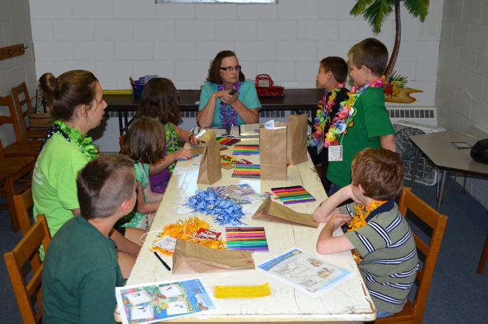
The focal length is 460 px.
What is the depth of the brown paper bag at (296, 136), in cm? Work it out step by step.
Edges: (296, 114), (296, 164)
Actual span ≈ 30.7 cm
Apparent span = 164 - 114 = 50 px
Distance from the camera = focal length * actual span / apparent span = 460 * 30.7 / 50 = 282.4 cm
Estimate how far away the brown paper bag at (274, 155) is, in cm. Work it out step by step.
Edges: (275, 124), (275, 180)
Actual span ≈ 31.2 cm
Apparent span = 180 - 124 = 56 px
Distance from the camera = focal length * actual span / apparent span = 460 * 31.2 / 56 = 256.3 cm
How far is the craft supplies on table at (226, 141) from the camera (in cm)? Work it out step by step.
Edges: (216, 140), (240, 140)
Actual span ≈ 17.3 cm
Apparent span = 240 - 216 = 24 px
Distance from the camera = focal length * actual span / apparent span = 460 * 17.3 / 24 = 331.6 cm
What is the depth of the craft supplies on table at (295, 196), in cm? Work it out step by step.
Edges: (271, 189), (315, 200)
Actual span ≈ 23.8 cm
Apparent span = sqrt((315 - 271)^2 + (200 - 189)^2) = 45 px
Distance from the camera = focal length * actual span / apparent span = 460 * 23.8 / 45 = 243.3 cm
